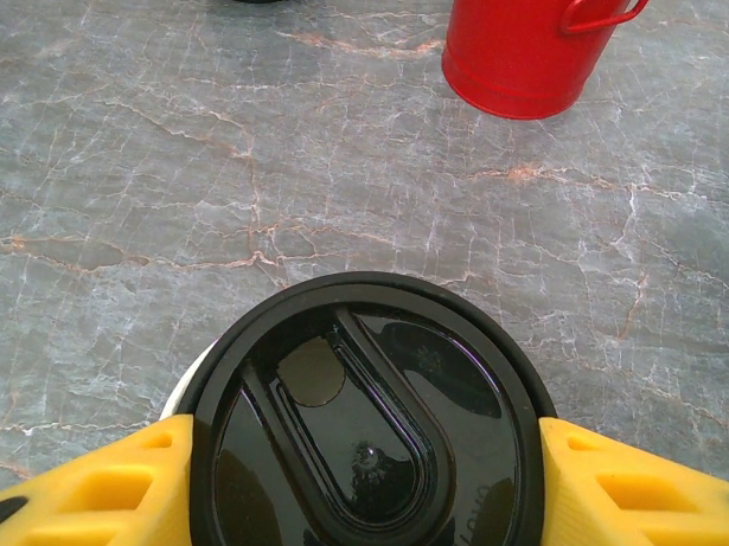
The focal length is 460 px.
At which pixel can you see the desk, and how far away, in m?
(133, 169), 0.258 m

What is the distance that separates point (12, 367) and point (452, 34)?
28.4 cm

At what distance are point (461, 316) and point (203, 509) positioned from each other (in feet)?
0.21

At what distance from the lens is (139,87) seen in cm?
28.6

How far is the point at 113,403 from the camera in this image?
204 mm

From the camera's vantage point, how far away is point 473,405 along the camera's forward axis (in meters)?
0.10

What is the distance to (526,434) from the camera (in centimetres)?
8.8

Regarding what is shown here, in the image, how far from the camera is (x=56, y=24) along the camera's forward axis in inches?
12.20

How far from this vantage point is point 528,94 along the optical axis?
10.13 inches

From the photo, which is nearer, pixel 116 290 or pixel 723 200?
pixel 116 290

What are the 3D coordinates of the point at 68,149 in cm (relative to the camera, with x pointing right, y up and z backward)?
(-16.8, 7.0, -26.4)

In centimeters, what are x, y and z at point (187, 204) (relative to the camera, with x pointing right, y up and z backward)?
(-9.4, 3.7, -24.9)

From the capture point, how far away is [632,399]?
204 millimetres

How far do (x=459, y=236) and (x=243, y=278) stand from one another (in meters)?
0.11

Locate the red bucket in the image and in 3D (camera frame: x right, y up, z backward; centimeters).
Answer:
[524,51], at (8.2, 11.4, -23.4)

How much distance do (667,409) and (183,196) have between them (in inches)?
10.20

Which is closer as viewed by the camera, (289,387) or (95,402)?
(289,387)

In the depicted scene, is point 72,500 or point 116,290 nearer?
point 72,500

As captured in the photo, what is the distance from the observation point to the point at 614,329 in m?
0.22

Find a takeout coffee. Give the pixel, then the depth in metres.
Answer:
(352, 383), 0.099 metres
